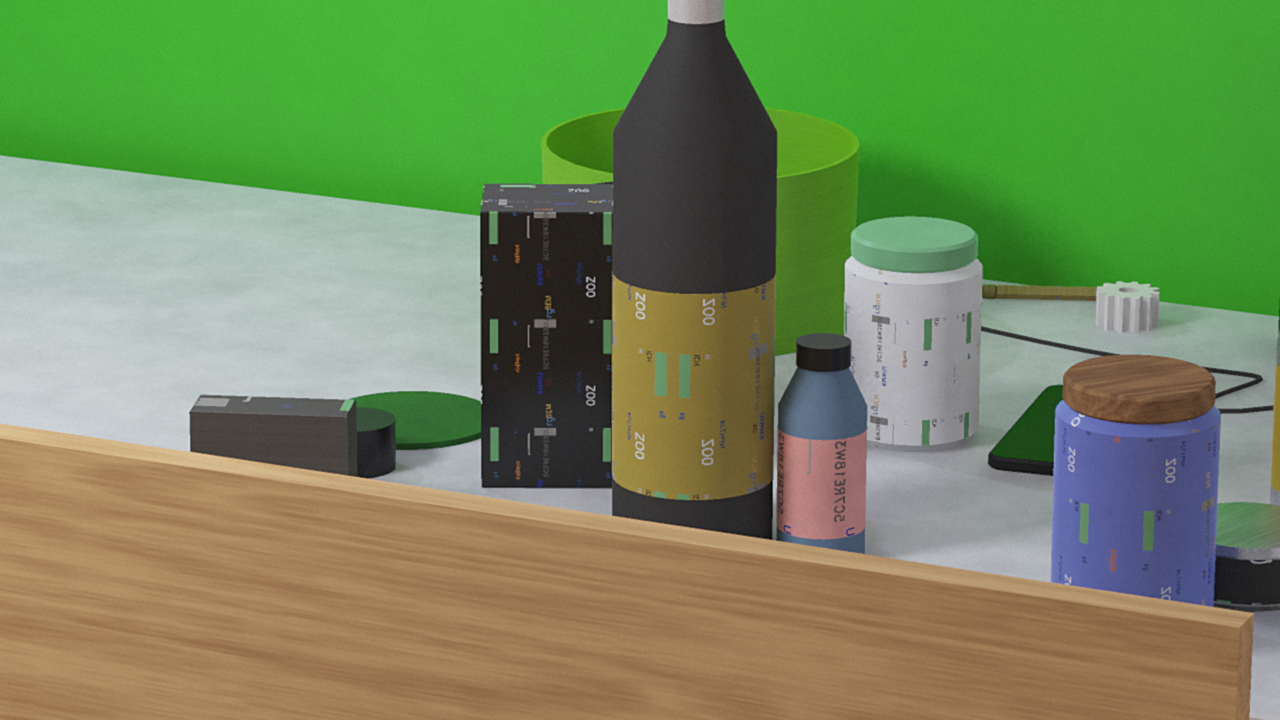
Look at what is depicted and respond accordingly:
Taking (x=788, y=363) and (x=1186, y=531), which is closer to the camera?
(x=1186, y=531)

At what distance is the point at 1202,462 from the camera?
8.116ft

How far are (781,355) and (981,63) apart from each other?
11.14 inches

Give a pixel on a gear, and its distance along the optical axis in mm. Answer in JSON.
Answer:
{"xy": [1127, 307], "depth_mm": 3058}

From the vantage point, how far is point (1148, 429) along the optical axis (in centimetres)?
245.9

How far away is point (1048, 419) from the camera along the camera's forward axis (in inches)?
112.50

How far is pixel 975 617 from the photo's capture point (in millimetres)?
2102

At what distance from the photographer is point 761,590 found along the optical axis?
2143mm

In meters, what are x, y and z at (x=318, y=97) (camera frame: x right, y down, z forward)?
(-0.224, -0.183, 3.386)

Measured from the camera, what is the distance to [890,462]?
280.5 centimetres

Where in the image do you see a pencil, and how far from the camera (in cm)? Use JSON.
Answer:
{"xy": [1039, 292], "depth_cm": 312.5}

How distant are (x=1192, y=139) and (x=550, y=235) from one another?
57.9 centimetres

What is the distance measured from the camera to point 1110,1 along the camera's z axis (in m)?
3.119

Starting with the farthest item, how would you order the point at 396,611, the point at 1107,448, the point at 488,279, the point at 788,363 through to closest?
the point at 788,363
the point at 488,279
the point at 1107,448
the point at 396,611

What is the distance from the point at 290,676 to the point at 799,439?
1.461ft

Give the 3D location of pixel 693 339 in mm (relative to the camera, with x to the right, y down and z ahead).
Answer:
(28, -11, 2585)

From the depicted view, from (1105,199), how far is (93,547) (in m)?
1.051

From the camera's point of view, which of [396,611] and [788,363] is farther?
[788,363]

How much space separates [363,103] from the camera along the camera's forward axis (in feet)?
11.063
